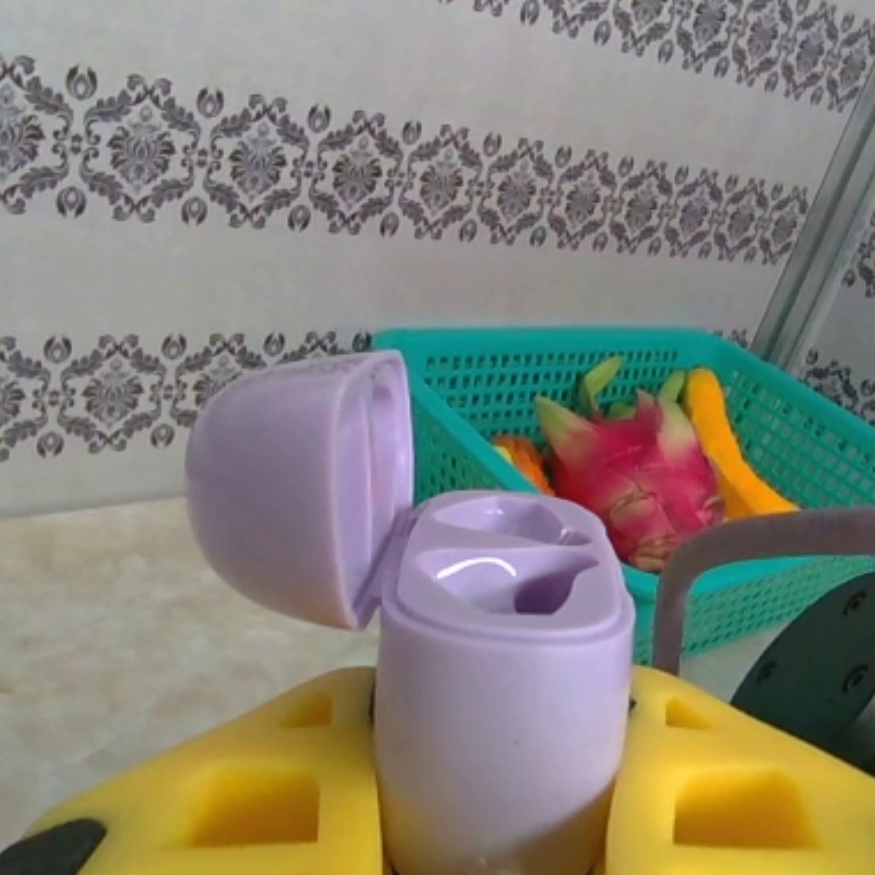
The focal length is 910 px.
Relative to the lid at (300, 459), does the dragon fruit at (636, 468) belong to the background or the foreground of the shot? the background
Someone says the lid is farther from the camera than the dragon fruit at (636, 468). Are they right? no
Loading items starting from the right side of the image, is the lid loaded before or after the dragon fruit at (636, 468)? after
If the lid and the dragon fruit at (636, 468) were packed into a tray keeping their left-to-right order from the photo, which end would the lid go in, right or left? left
